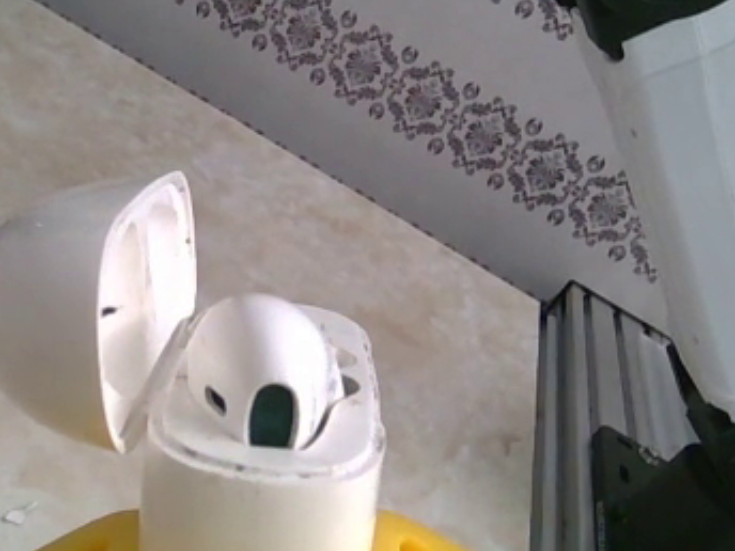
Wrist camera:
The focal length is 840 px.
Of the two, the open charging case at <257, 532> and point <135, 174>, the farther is point <135, 174>.
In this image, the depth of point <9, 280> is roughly 77 millimeters.
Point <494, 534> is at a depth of 443 millimeters.
